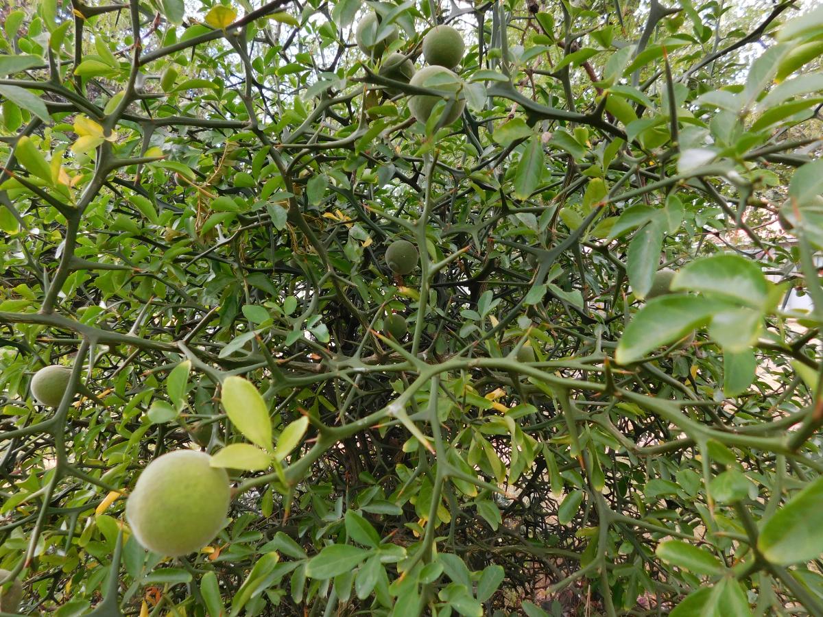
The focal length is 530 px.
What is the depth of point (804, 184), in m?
0.185
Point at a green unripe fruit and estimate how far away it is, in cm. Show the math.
Location: (178, 503)
Edge pixels: (144, 547), (209, 457)
Span in the image = √((209 − 144)² + (547 − 457)²) = 111 px
Actual span ≈ 4.5 cm
Distance from the camera = focal length × actual span / span in the image = 530 × 4.5 / 111 = 21.5 cm
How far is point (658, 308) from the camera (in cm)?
16.0
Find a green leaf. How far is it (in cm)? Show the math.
Location: (662, 324)
Edge pixels: (614, 353), (708, 299)
Span in the image = √((708 − 614)² + (353 − 299)²) = 108 px
Actual span ≈ 3.2 cm
Distance from the camera = focal length × actual span / span in the image = 530 × 3.2 / 108 = 15.7 cm
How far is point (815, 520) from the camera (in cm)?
14.8
